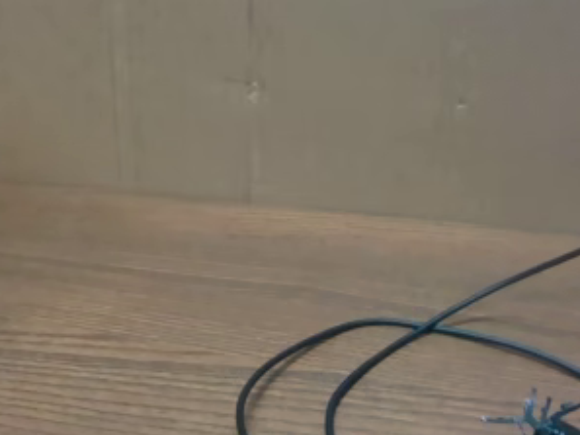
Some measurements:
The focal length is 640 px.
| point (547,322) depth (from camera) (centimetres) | 47.4 |
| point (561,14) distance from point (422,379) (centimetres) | 32.1 |
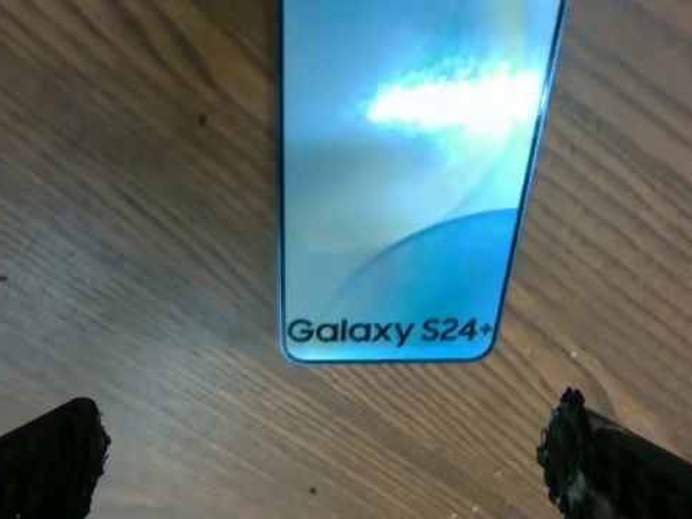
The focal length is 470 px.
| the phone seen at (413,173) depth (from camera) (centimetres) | 13.6 |
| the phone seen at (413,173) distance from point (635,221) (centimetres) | 8.2 |
